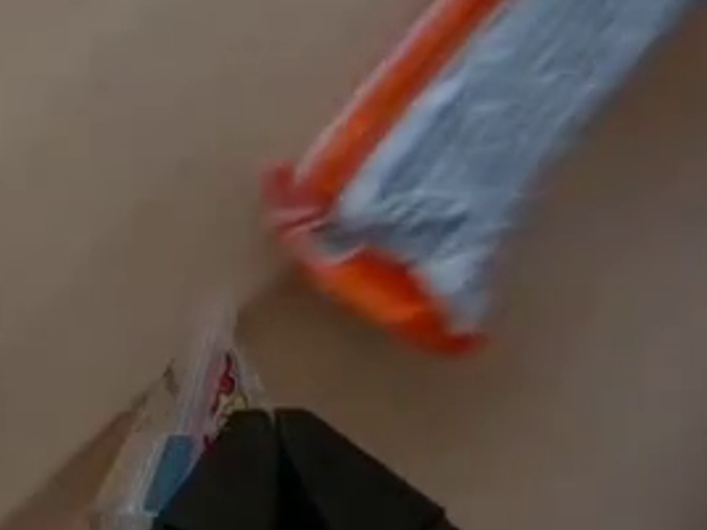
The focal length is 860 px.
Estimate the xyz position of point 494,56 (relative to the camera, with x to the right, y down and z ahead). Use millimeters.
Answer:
(16, -24, 106)

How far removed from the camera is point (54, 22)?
4.60 inches

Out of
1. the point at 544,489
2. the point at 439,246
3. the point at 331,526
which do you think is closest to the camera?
the point at 331,526

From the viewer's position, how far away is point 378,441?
0.406 feet

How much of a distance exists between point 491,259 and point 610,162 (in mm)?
33

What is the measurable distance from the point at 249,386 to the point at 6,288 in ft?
0.123

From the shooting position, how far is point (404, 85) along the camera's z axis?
11.0cm

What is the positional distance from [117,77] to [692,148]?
0.081 metres

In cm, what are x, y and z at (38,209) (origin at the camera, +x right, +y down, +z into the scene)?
(-4.5, -0.8, 11.6)

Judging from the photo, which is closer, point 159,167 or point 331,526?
point 331,526

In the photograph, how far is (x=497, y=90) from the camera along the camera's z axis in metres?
0.105

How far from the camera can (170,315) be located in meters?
0.119

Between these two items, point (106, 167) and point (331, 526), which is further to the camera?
point (106, 167)

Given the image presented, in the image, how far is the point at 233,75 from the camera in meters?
0.121

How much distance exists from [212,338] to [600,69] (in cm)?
5.9

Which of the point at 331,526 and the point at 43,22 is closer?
the point at 331,526

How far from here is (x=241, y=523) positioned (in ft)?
0.238

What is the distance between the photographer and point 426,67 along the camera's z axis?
11.0 cm

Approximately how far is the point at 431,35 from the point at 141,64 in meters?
0.040

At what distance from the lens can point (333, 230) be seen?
108mm

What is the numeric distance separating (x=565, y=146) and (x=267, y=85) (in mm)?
41

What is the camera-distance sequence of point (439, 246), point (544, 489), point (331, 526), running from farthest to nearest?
point (544, 489) → point (439, 246) → point (331, 526)

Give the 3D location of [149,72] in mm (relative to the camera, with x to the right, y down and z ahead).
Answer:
(-29, -27, 119)
